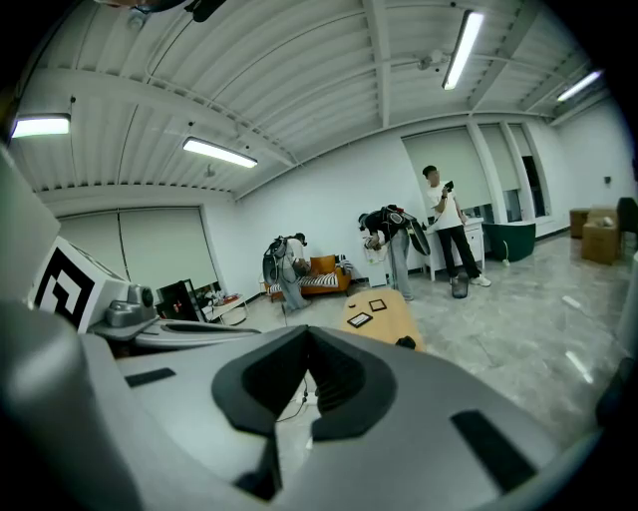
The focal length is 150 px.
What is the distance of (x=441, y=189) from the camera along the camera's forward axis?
154.1cm

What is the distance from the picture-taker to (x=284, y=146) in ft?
7.44

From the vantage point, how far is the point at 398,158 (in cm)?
216.4

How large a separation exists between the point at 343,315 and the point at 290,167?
9.264 feet

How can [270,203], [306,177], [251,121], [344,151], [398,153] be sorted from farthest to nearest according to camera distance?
[270,203], [306,177], [344,151], [398,153], [251,121]

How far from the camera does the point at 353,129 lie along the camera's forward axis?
7.045 ft

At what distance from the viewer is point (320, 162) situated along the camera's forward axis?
2659 mm

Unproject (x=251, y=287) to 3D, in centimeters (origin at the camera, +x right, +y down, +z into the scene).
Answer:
(-150.3, 80.9, 353.0)

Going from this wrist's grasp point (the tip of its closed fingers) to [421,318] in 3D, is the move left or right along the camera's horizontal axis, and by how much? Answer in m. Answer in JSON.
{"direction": "right", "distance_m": 1.122}

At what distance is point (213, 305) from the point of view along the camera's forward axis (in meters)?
2.52

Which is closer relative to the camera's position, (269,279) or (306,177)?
(269,279)

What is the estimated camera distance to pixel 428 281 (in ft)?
6.36

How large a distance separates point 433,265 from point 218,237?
4.04 m

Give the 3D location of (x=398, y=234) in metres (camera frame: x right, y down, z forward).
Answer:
(1.003, -0.247, 1.623)

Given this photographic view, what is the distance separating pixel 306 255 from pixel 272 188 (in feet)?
5.54

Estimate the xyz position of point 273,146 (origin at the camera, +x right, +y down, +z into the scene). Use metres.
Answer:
(-0.637, -1.777, 2.111)

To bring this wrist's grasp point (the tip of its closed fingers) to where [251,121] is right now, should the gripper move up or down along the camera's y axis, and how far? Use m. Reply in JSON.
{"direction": "up", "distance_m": 1.794}

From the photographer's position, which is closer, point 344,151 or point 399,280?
point 399,280

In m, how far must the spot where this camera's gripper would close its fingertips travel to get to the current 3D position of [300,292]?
2.43

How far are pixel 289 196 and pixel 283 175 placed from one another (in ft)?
1.64

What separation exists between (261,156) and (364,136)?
1.85 m

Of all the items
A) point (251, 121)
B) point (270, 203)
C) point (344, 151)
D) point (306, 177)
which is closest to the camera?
point (251, 121)

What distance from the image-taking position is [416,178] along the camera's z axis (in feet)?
7.00

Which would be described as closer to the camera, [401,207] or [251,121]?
[251,121]

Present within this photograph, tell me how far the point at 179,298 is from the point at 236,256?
161.0cm

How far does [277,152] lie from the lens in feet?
7.21

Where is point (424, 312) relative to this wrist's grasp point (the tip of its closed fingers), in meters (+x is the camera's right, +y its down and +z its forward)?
(1.209, 0.570, 1.246)
